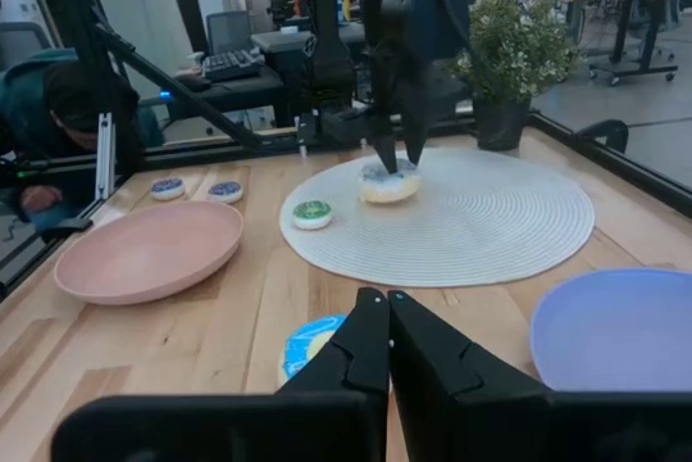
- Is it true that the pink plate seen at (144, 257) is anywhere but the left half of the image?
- no
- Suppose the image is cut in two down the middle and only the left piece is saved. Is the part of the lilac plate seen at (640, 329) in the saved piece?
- no
